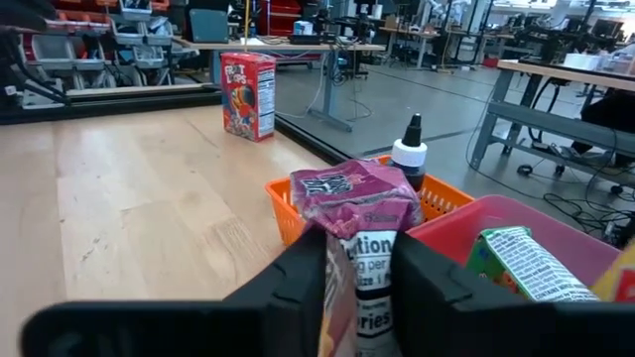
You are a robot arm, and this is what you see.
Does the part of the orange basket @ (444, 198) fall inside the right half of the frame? yes
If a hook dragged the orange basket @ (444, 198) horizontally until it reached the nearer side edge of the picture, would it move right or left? right
